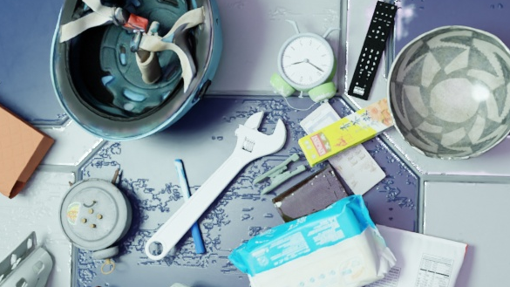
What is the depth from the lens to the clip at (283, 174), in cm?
113.7
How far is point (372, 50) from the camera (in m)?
1.123
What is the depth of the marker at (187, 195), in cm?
116.2
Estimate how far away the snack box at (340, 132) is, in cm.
110.7
